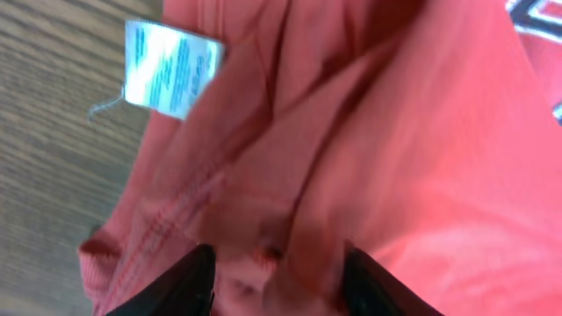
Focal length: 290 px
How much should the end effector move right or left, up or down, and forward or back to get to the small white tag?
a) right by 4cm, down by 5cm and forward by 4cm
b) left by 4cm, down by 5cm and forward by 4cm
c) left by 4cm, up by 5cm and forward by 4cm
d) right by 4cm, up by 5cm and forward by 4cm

c

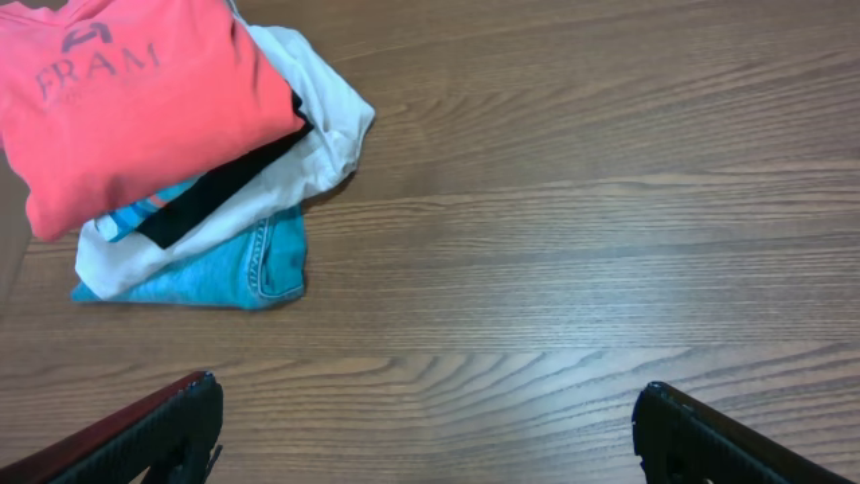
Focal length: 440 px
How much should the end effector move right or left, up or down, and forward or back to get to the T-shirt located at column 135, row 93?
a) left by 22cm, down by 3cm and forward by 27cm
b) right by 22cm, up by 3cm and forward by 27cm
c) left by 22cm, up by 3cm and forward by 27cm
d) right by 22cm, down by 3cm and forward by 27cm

c

